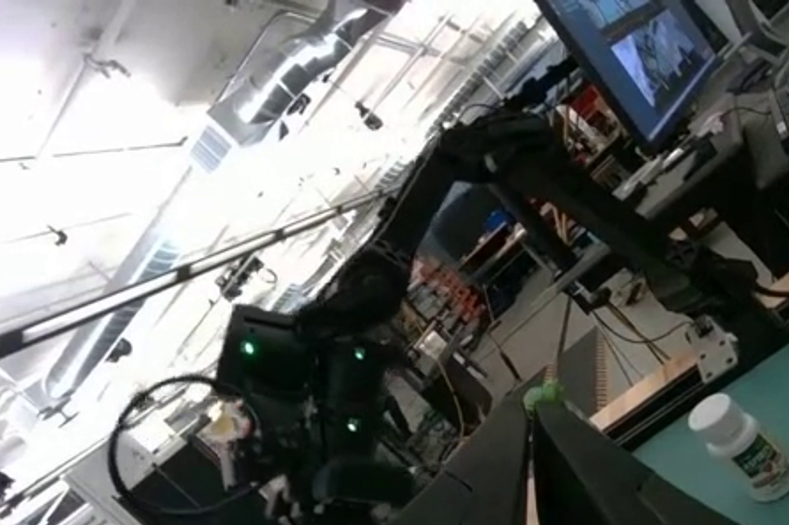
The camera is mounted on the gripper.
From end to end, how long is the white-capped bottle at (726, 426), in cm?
10.1 cm

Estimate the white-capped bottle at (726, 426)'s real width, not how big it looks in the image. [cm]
3.7 cm

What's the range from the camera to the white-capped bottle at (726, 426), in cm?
48.5 cm

